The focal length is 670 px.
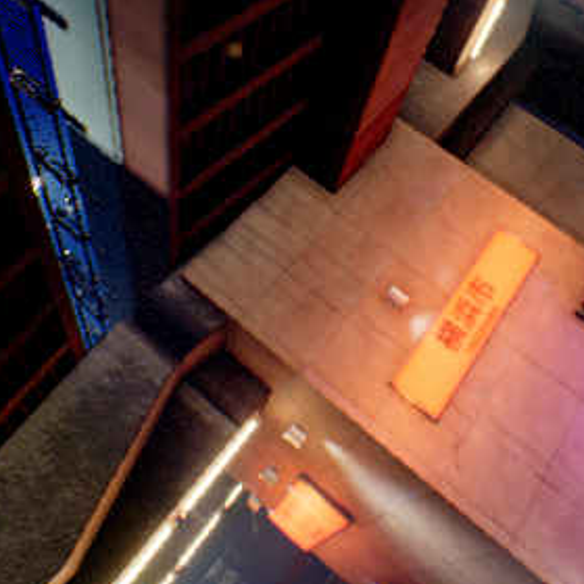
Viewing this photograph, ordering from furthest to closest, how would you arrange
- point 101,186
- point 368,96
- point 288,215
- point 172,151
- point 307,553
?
1. point 307,553
2. point 288,215
3. point 101,186
4. point 368,96
5. point 172,151

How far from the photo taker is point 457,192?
49.2 feet

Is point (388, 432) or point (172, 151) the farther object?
point (388, 432)

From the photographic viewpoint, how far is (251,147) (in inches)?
486

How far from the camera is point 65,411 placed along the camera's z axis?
12483 millimetres

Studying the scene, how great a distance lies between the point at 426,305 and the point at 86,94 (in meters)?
7.69

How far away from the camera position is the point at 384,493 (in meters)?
14.6

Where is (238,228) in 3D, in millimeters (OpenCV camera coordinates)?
(-1089, -1405, 13890)

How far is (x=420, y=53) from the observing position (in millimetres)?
12341

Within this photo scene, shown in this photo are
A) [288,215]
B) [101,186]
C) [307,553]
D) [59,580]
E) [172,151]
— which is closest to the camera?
[172,151]

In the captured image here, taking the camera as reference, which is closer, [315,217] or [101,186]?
[101,186]

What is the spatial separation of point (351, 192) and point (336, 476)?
6324 millimetres

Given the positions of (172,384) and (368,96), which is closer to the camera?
(368,96)

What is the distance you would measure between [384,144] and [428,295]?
3.78 meters

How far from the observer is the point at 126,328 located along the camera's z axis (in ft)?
43.4

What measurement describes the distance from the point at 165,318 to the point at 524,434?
279 inches

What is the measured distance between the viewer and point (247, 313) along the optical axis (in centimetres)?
1321

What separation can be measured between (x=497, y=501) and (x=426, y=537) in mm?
2727

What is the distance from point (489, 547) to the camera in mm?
12818

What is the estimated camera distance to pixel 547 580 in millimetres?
12165

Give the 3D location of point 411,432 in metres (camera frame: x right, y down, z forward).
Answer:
(2.19, 2.39, 12.79)

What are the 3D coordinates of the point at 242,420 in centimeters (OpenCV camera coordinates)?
(-95, 239, 1428)

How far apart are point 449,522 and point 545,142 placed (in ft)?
39.2
